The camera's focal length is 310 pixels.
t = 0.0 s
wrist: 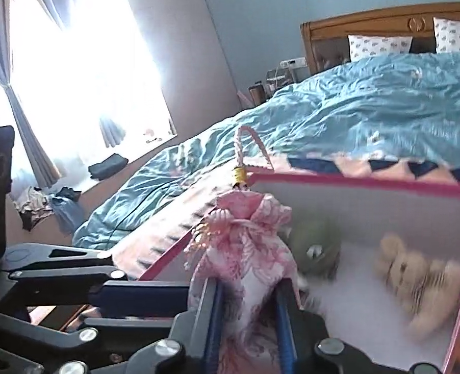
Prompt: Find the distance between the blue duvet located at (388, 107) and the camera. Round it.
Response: Estimated at 3 ft.

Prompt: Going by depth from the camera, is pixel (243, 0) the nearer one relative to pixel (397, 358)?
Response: No

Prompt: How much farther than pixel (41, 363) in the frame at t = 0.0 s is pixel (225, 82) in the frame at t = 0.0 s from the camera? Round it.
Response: 9 ft farther.

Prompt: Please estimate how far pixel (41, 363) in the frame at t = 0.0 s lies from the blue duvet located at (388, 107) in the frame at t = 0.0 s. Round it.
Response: Around 4 ft, point to point.

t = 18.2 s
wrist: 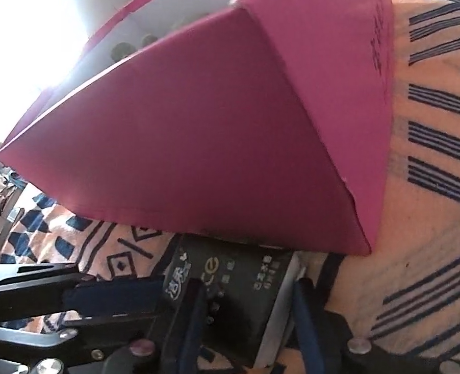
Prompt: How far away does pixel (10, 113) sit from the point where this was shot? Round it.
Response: About 7 ft.

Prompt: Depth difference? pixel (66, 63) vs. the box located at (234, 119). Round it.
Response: The gap is 7 ft.

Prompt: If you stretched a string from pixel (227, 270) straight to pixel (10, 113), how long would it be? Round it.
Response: The distance is about 9 ft.

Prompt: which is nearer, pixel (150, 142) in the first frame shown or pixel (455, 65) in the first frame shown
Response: Pixel (455, 65) in the first frame shown is closer to the camera.

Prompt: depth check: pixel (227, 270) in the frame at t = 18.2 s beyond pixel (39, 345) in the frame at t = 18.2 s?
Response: Yes

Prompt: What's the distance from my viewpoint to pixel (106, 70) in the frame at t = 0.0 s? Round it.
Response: Pixel (106, 70) in the frame at t = 0.0 s sits about 8 ft away.

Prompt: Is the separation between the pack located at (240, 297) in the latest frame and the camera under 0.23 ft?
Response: No

